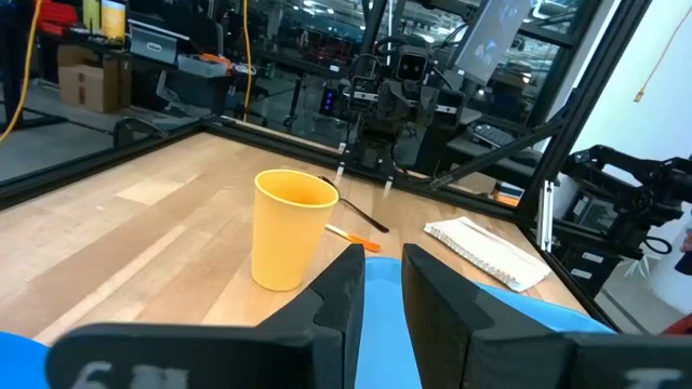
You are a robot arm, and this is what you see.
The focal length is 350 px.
how long is the orange-yellow cup actually, not in the image
A: 127 millimetres
B: 60 millimetres
C: 271 millimetres
D: 578 millimetres
-> A
Do you know how wide the orange-yellow cup is?
A: 69 millimetres
B: 98 millimetres
-> A
